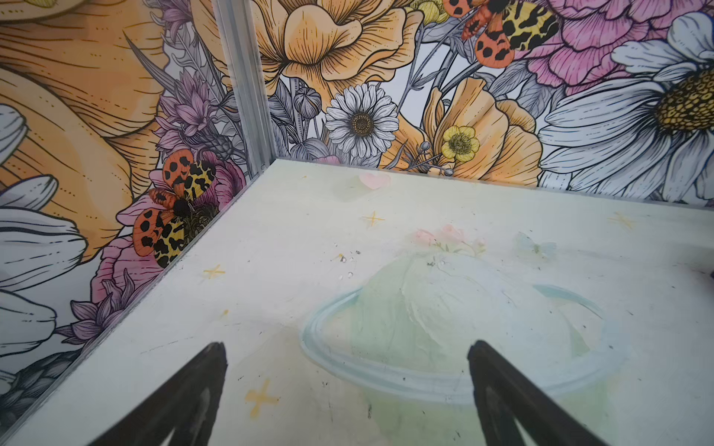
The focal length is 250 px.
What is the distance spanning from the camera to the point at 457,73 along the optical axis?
363 millimetres

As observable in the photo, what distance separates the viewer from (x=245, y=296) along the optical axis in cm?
24.8

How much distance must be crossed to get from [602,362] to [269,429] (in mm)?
258

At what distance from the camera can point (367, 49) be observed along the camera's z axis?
374mm

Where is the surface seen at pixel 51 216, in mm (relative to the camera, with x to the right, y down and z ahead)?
(-255, 1, 215)

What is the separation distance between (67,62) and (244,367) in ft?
0.92

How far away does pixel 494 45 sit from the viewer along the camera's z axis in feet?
1.10

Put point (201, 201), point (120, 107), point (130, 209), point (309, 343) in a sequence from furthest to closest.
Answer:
point (201, 201), point (130, 209), point (120, 107), point (309, 343)

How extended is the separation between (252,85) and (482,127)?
383mm

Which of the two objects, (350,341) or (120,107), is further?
(120,107)

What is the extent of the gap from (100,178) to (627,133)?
0.65 meters

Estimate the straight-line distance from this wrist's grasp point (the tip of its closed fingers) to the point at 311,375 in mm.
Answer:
122

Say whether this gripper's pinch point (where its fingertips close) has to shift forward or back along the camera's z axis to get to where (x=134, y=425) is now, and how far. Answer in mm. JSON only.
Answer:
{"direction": "back", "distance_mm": 35}

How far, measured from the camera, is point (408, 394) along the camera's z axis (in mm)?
184

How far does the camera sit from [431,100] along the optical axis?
391 mm

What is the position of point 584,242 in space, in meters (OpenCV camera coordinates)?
(0.283, 0.031, 0.299)

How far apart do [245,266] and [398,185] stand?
0.808ft

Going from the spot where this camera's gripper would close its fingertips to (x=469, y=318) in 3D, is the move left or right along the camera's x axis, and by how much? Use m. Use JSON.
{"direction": "right", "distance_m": 0.111}

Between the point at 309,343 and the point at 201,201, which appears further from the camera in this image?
the point at 201,201

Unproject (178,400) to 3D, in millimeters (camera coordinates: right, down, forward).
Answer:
(-46, 48, 69)

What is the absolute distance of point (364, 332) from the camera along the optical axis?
219mm

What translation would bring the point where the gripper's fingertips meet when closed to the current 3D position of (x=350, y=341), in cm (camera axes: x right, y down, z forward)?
(0.2, 5.0, 11.9)

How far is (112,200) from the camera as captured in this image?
0.26 meters

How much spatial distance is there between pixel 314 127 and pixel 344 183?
13.4 cm

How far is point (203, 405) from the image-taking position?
0.268 feet

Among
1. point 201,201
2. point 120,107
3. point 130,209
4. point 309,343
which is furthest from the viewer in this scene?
point 201,201

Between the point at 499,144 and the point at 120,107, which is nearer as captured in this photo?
the point at 120,107
